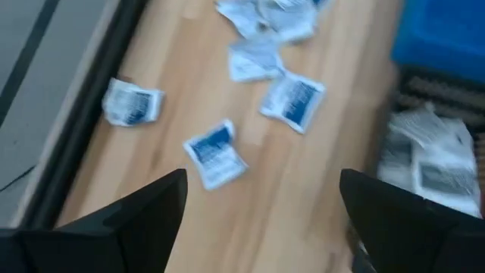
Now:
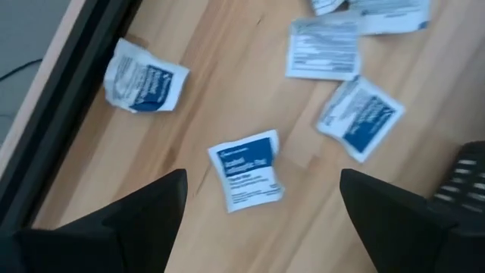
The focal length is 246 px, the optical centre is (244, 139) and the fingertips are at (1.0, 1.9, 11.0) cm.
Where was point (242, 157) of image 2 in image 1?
[209, 144]
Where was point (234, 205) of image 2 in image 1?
[210, 184]
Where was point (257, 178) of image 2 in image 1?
[224, 160]
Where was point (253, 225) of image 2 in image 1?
[228, 199]
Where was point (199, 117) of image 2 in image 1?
[175, 122]
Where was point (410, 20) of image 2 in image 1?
[306, 26]
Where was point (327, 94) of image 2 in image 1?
[264, 88]
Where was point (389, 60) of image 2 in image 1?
[304, 56]
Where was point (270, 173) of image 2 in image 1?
[231, 152]
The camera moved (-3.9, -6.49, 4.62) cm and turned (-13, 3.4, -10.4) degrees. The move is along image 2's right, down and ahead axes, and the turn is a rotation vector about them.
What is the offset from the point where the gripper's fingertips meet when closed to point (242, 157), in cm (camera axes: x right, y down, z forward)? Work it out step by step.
Same point in image 1: (209, 144)
Lens distortion: small
With the camera's turn undone = (209, 144) rotated by (13, -3.4, 10.4) degrees = (198, 79)
Shift in y = 79 − 157 = -78 px
Pixels from centre = 79 − 139 = -60 px
Depth = (focal length × move down − pixels from centre × move ahead) ÷ shift = (246 × (-6.49) − (-60) × 4.62) ÷ (-78) = (-1596.54 − (-277.2)) ÷ (-78) = -1319.34 ÷ (-78) = 16.9 cm
Right of the camera = (x − centre x) × depth ÷ focal length = (242 − 244) × 16.9 ÷ 246 = -0.1 cm
Down from the camera = (y − centre y) × depth ÷ focal length = (157 − 139) × 16.9 ÷ 246 = 1.2 cm
From the fingertips = (right, down, depth) − fingertips = (-0.1, 1.2, 16.9) − (1.0, 1.9, 11.0) = (-1.1, -0.7, 5.9) cm
Between the fingers? no
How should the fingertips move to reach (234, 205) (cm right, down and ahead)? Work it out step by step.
Same point in image 1: (210, 184)
Lens distortion: small
With the camera's turn undone = (210, 184) rotated by (13, -3.4, 10.4) degrees = (193, 120)
Shift in y = 120 − 205 = -85 px
Pixels from centre = 120 − 139 = -19 px
Depth = (focal length × move down − pixels from centre × move ahead) ÷ shift = (246 × (-6.49) − (-19) × 4.62) ÷ (-85) = (-1596.54 − (-87.78)) ÷ (-85) = -1508.76 ÷ (-85) = 17.8 cm
Right of the camera = (x − centre x) × depth ÷ focal length = (234 − 244) × 17.8 ÷ 246 = -0.7 cm
Down from the camera = (y − centre y) × depth ÷ focal length = (205 − 139) × 17.8 ÷ 246 = 4.8 cm
From the fingertips = (right, down, depth) − fingertips = (-0.7, 4.8, 17.8) − (1.0, 1.9, 11.0) = (-1.7, 2.9, 6.8) cm
Between the fingers? no
